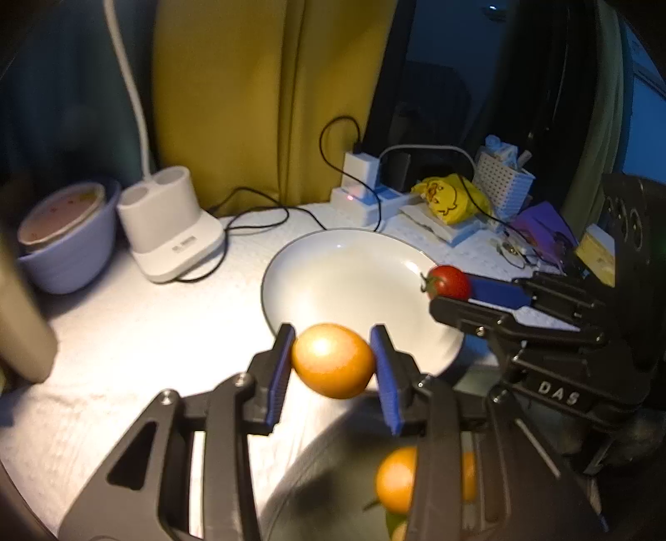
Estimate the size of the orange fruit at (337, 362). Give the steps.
Actual size: about 3.6 cm
Endpoints: (295, 339), (369, 381)
Size in pixels = sqrt((369 - 295)^2 + (381 - 339)^2) = 85 px
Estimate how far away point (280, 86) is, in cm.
22.4
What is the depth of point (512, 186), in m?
0.363
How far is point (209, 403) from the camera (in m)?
0.065
